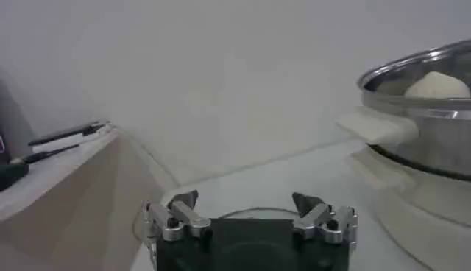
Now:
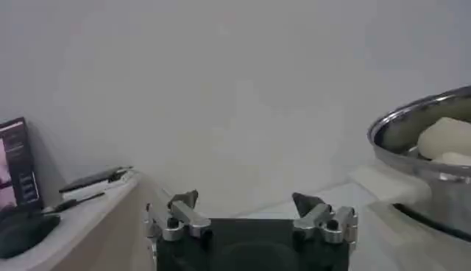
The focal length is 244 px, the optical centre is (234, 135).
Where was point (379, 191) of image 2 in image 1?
[365, 132]
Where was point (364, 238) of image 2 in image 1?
[342, 194]
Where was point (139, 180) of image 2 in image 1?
[117, 135]
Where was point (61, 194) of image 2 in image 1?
[30, 147]
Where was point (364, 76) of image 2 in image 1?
[355, 35]
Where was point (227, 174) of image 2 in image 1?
[209, 133]
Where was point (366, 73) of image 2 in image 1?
[357, 31]
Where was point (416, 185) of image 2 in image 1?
[403, 125]
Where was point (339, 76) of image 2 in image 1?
[330, 33]
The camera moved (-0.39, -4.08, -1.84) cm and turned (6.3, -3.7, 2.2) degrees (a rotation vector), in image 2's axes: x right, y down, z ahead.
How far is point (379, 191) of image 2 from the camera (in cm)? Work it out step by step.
Same point in image 1: (365, 132)
Lens distortion: small
Without the rotation = (365, 132) rotated by (-6.3, 3.7, -2.2) degrees = (387, 154)
Parallax in y = 154 − 191 = -37 px
Pixels from centre = 154 − 135 = 19 px
Depth = (focal length × move down − pixels from centre × move ahead) ÷ parallax = (244 × (-4.08) − 19 × (-1.84)) ÷ (-37) = (-995.52 − (-34.96)) ÷ (-37) = -960.56 ÷ (-37) = 26.0 cm
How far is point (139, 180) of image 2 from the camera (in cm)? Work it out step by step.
Same point in image 1: (117, 135)
Lens distortion: small
Without the rotation = (117, 135) rotated by (-6.3, 3.7, -2.2) degrees = (136, 166)
Parallax in y = 166 − 180 = -14 px
Pixels from centre = 166 − 135 = 31 px
Depth = (focal length × move down − pixels from centre × move ahead) ÷ parallax = (244 × (-4.08) − 31 × (-1.84)) ÷ (-14) = (-995.52 − (-57.04)) ÷ (-14) = -938.48 ÷ (-14) = 67.0 cm
